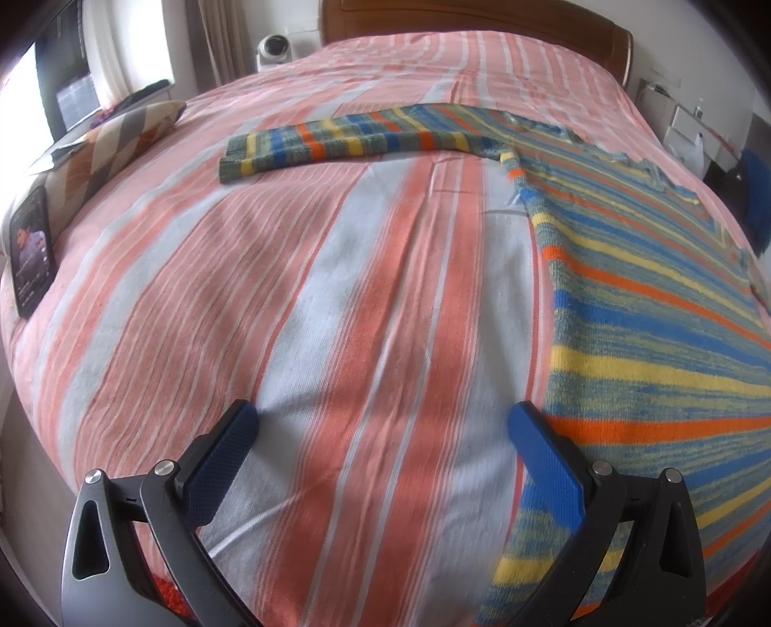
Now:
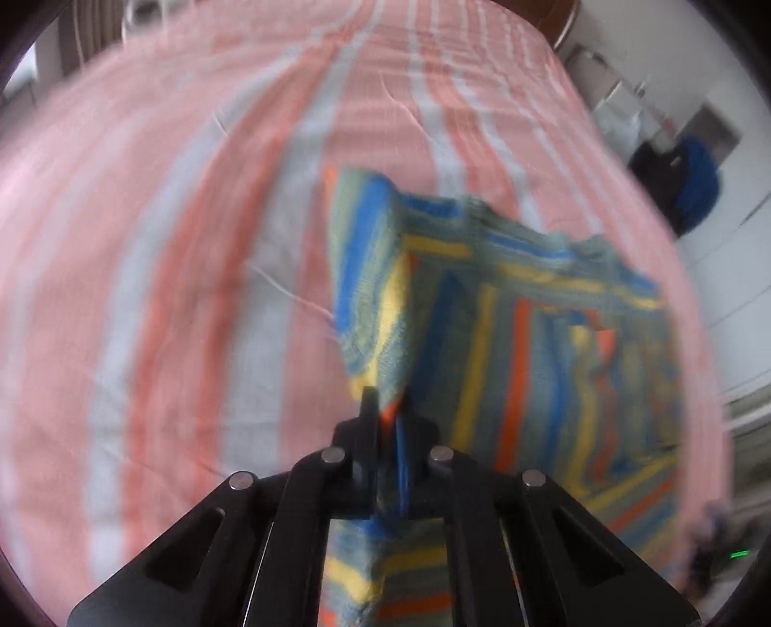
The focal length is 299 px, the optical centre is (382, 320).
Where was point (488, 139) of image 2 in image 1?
[574, 122]
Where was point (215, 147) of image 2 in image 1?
[447, 95]
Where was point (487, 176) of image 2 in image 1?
[575, 129]
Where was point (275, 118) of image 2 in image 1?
[468, 95]
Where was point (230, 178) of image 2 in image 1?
[463, 103]
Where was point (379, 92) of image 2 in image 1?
[511, 98]
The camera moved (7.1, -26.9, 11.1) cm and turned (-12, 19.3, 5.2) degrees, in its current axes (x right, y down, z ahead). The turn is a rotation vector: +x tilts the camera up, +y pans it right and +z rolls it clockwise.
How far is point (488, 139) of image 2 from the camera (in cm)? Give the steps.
Same point in image 1: (574, 122)
Lens distortion: too large to triangulate
Depth by eye: about 25.8 cm
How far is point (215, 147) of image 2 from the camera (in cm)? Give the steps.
Same point in image 1: (447, 95)
Lens distortion: too large to triangulate
Depth by eye: about 15.4 cm
